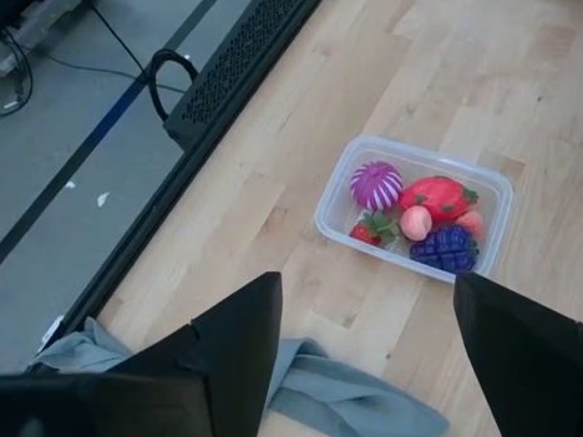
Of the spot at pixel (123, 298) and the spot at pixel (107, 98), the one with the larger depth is the spot at pixel (107, 98).
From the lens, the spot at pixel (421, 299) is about 0.39 m away.
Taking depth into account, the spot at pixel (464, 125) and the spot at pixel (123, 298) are 0.44 m apart.
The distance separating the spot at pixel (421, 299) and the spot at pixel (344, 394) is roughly 0.12 m.
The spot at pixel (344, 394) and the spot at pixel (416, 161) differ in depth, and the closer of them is the spot at pixel (344, 394).
